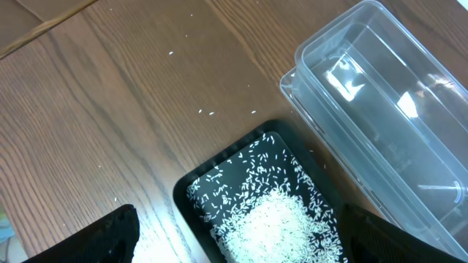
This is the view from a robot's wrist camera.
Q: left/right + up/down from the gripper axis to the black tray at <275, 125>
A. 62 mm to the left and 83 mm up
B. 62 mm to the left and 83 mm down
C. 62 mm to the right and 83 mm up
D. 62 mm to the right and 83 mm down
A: D
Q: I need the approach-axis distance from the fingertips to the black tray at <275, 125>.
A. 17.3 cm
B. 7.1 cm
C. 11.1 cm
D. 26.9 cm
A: D
